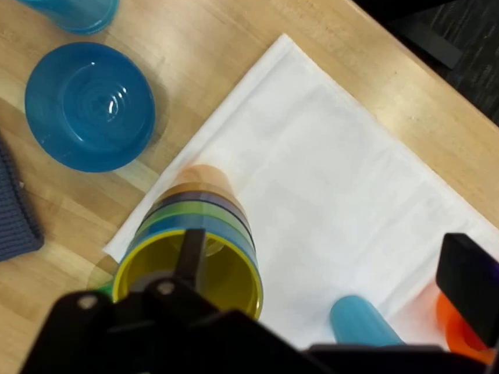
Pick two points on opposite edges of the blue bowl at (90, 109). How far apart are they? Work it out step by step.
Real size ≈ 12.4 cm
Edges: (90, 42), (90, 171)
Apparent size = 171 − 42 = 129 px
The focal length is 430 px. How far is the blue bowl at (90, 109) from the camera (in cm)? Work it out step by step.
Depth = focal length × real size / apparent size = 430 × 12.4 / 129 = 41.3 cm
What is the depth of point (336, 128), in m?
0.462
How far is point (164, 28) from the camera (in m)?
0.423
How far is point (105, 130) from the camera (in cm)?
45.2
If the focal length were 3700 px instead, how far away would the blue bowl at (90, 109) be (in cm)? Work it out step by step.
Depth = focal length × real size / apparent size = 3700 × 12.4 / 129 = 355.7 cm
